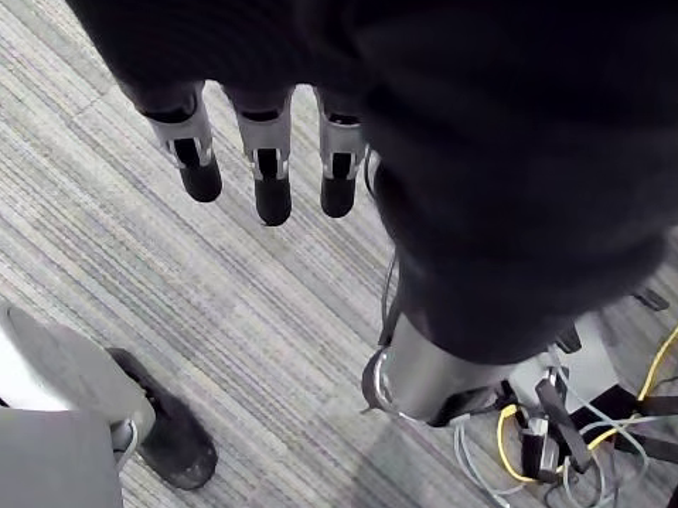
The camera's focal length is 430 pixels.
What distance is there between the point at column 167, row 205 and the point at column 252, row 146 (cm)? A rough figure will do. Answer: It comes to 43 centimeters.
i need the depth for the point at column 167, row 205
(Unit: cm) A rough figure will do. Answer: Maybe 54 centimeters.
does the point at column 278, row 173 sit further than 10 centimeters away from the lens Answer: yes
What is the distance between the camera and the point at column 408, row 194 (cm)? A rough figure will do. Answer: I'd say 7 centimeters.
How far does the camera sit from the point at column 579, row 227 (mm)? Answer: Close to 57 millimeters.
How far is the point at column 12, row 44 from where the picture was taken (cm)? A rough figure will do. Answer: About 52 centimeters from the camera.
